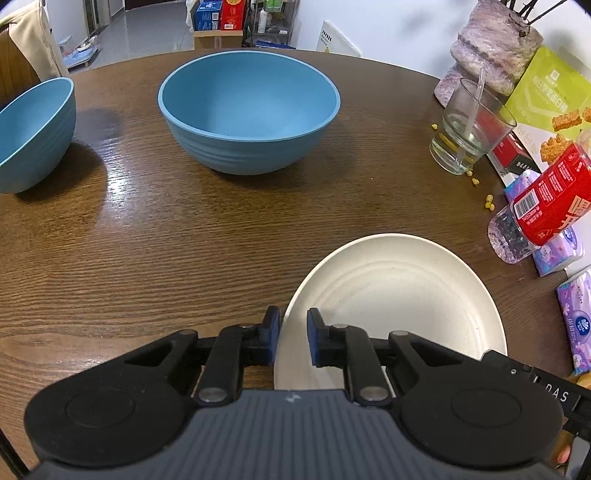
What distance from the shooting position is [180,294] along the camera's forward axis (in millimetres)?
182

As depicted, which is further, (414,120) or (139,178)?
(414,120)

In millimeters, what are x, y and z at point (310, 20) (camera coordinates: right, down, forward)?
(81, -1244, 1126)

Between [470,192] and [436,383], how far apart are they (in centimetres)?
31.9

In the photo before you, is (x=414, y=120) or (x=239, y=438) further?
(x=414, y=120)

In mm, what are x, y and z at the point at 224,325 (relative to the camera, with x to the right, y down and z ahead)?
(-49, 52, 179)

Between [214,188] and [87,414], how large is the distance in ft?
0.684

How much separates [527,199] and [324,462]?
29.6 centimetres

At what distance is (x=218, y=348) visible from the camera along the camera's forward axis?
8.5cm

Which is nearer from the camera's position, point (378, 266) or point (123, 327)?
point (123, 327)

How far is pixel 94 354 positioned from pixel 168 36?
3.026 meters

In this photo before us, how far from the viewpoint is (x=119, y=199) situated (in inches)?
8.11

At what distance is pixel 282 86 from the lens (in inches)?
9.54

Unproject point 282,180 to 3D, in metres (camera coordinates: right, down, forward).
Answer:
(-0.012, -0.061, 0.244)

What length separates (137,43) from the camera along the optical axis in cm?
182.2

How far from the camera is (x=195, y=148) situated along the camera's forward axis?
0.179 metres

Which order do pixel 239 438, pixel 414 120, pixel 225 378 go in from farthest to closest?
1. pixel 414 120
2. pixel 225 378
3. pixel 239 438

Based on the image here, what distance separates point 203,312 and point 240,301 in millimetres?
27

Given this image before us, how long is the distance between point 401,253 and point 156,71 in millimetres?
400

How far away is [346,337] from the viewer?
10.0 cm

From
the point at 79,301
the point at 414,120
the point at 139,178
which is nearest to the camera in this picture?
the point at 79,301

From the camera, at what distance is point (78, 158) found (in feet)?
0.714

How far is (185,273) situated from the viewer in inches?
7.48
